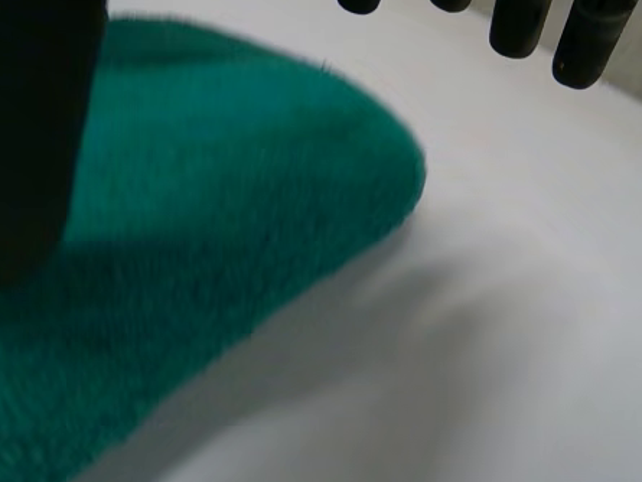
Operator: What's the extra depth of the spot at <295, 25> beyond the spot at <632, 201>?
1: 9.3 centimeters 2: 17.2 centimeters 3: 32.1 centimeters 4: 59.6 centimeters
Robot: 1
Operator: Which of the spot at <563, 362> and the spot at <488, 430> is the camera farther from?
1: the spot at <563, 362> 2: the spot at <488, 430>
Robot: 1
Operator: The spot at <541, 272> — depth?
1: 17.6 centimeters 2: 6.8 centimeters 3: 11.0 centimeters 4: 28.3 centimeters
Robot: 4
Operator: i need the depth for the spot at <468, 198>
1: 68.1 centimeters 2: 7.0 centimeters 3: 15.0 centimeters 4: 32.0 centimeters
Robot: 4
Operator: In three-dimensional space, how far apart are the spot at <541, 272> and the spot at <295, 25>?
1: 14.1 centimeters 2: 30.9 centimeters
Robot: 2
